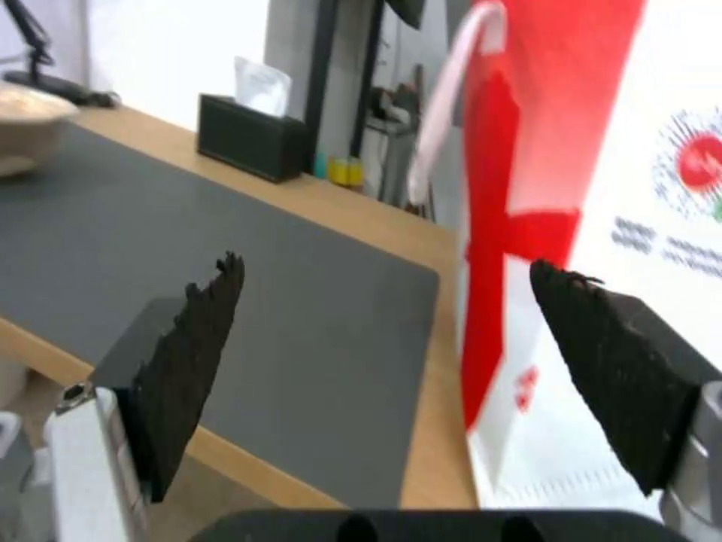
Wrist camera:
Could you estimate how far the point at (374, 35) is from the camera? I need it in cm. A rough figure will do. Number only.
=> 135
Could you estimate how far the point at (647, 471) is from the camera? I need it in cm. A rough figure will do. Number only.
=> 8
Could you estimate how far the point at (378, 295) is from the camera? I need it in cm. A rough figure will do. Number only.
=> 47
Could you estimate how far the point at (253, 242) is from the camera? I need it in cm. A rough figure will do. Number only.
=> 49
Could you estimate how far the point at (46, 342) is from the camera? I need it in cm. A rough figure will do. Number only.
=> 27
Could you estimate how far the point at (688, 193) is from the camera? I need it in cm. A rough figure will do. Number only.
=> 18
